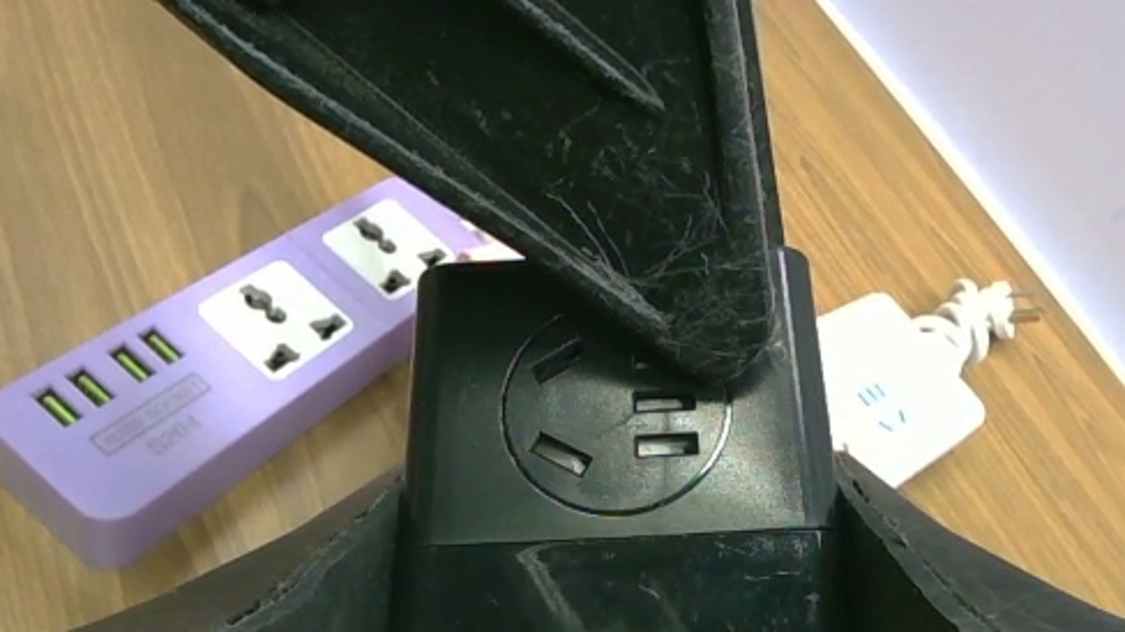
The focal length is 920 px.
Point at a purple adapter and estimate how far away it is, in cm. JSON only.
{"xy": [130, 432], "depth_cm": 24.0}
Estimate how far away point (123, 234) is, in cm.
30.9
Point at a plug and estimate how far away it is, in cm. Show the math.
Location: (616, 522)
Edge pixels: (407, 487), (831, 471)
Apparent span = sqrt((831 - 407)**2 + (487 - 471)**2) = 424 px
Physical span ~ 5.6 cm
Depth = focal length * physical span / apparent span = 920 * 5.6 / 424 = 12.2 cm
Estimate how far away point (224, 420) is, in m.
0.254
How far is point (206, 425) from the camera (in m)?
0.250
